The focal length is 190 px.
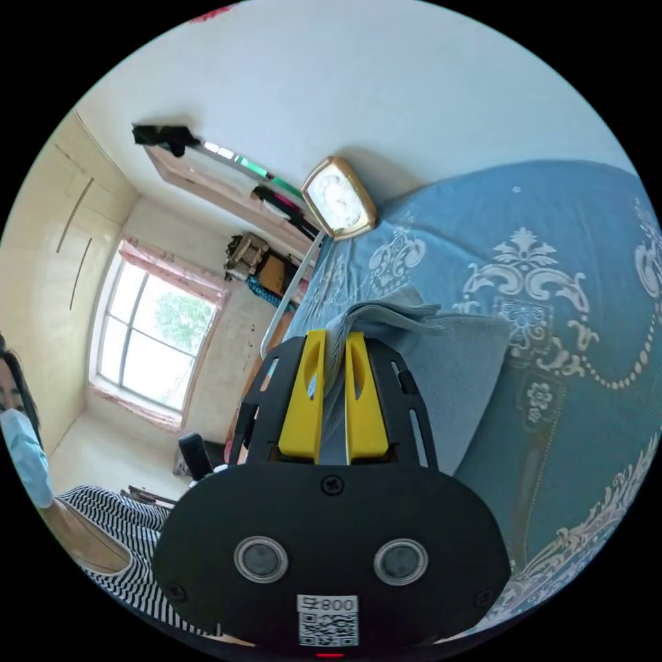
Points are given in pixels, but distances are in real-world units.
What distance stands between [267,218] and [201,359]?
2939mm

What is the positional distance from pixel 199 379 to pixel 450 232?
4410mm

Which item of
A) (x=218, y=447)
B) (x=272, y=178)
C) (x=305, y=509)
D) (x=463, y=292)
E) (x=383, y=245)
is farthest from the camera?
(x=218, y=447)

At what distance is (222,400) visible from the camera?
3661mm

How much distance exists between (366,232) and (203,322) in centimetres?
350.2

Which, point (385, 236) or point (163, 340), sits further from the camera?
point (163, 340)

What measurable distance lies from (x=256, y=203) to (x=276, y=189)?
0.635 meters

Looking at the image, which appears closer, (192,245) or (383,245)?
(383,245)

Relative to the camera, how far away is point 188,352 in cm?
322.5

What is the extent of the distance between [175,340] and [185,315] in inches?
21.82

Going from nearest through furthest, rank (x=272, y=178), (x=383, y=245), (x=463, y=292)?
(x=463, y=292), (x=383, y=245), (x=272, y=178)

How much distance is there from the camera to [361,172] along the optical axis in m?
0.744

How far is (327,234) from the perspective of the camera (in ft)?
4.170

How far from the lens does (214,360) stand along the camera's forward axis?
3.430 m

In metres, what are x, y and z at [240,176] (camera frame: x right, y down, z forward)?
(-0.699, -1.203, 1.056)

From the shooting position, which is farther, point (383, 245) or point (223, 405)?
point (223, 405)

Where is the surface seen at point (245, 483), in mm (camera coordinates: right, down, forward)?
(-26, 42, 43)

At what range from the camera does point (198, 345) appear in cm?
327.5

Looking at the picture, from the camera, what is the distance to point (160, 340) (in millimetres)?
2904

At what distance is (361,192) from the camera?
772 mm

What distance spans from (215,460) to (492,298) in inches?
195.86

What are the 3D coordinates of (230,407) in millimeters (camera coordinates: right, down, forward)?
(-2275, 1563, 3769)

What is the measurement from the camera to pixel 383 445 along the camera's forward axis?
0.201 ft
